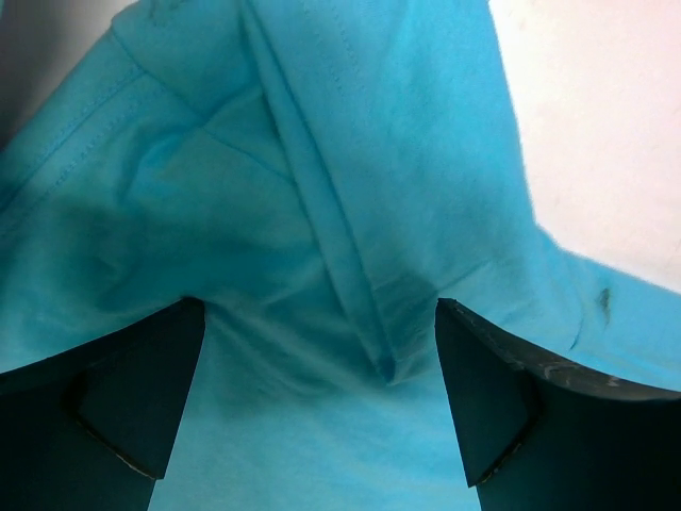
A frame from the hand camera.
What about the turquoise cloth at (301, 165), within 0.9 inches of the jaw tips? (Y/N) N
